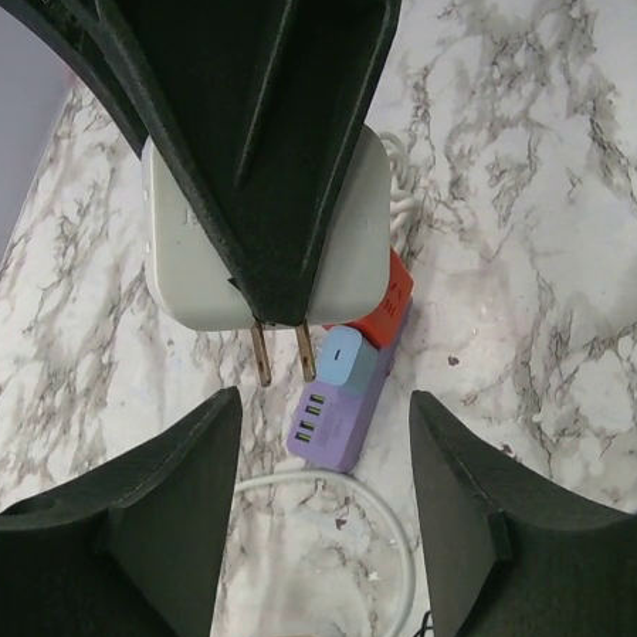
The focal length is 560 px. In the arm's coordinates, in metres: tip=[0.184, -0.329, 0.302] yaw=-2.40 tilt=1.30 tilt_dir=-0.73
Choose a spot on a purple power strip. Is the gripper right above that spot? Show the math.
Purple power strip: pixel (327, 433)
Spot straight below the gripper: (477, 510)
Offset right in the picture ~ -0.103 m
Offset up in the picture ~ 0.058 m
Picture right, in the arm's axes = (cos(yaw), sin(yaw)) = (cos(-2.40), sin(-2.40)) = (-0.737, -0.675)
Picture up, in the arm's axes = (-sin(yaw), cos(yaw)) = (0.675, -0.737)
Move = offset right * picture right + offset up * picture up = -0.103 * (-0.737, -0.675) + 0.058 * (0.675, -0.737) = (0.115, 0.027) m
Target = tip + move = (0.184, -0.329) + (0.115, 0.027) = (0.299, -0.302) m
Distance to move = sqrt(0.115**2 + 0.027**2) = 0.118 m
Lined up (within 0.02 m)? 0.118 >= 0.02, so no
